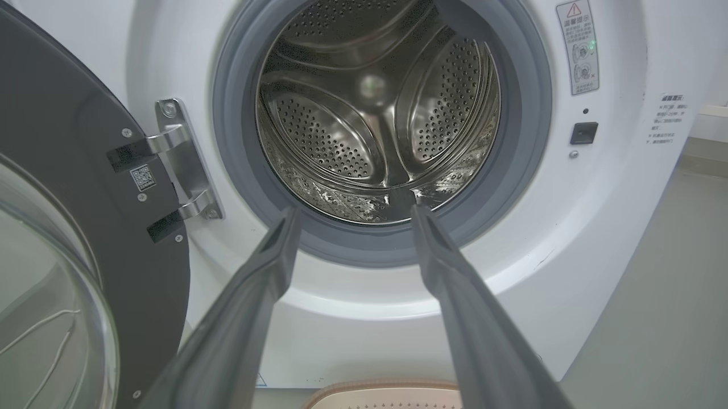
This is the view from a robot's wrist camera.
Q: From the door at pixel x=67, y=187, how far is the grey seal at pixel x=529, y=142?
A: About 39.6 centimetres
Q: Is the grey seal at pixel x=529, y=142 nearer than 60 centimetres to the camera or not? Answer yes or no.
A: Yes
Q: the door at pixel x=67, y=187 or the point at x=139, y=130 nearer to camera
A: The door at pixel x=67, y=187
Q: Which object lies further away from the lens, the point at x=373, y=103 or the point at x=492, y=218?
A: The point at x=373, y=103
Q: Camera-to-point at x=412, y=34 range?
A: About 56.6 centimetres
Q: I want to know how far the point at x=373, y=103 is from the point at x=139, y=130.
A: About 48.2 centimetres
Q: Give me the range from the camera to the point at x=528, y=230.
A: About 33.8 centimetres
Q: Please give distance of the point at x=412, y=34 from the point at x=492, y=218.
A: About 43.3 centimetres
